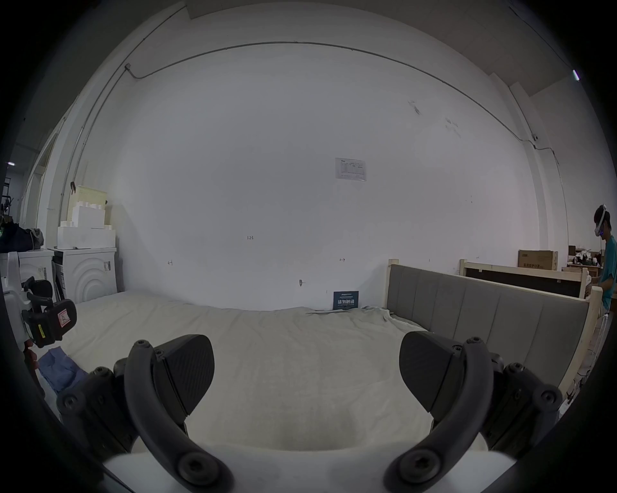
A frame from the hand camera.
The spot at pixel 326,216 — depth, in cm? Roughly 119.5 centimeters from the viewpoint.
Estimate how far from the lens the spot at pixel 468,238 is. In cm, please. Roughly 130.4 centimeters from the viewpoint.
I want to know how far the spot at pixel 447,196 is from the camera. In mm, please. 1278 millimeters, roughly.
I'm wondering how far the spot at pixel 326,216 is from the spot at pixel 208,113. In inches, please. Estimated: 52.0 inches.
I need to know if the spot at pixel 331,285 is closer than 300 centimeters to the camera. yes
